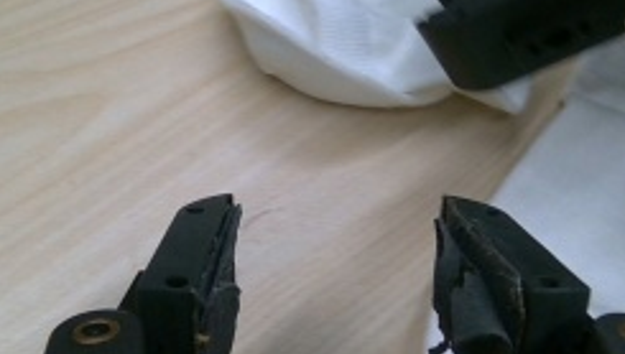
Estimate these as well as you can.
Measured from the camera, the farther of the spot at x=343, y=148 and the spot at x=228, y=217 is the spot at x=343, y=148.
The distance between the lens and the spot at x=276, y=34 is 17 centimetres.
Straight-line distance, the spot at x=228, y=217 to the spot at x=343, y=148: 7 centimetres.
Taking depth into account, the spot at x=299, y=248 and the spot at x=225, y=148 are 4 centimetres apart.
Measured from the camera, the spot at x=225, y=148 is 15 centimetres away.
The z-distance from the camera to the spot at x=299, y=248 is 14 centimetres.
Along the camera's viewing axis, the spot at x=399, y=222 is 15 centimetres out.
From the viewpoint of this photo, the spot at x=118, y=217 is 14 centimetres away.
